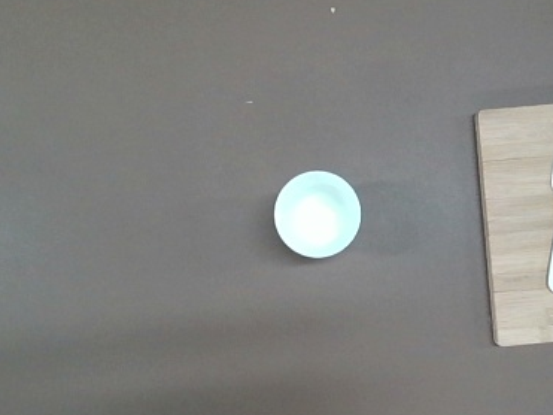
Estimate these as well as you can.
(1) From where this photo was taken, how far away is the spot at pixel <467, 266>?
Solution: ~22.3 inches
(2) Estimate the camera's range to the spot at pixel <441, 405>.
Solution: ~22.0 inches
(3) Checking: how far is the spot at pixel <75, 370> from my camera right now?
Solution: ~24.1 inches
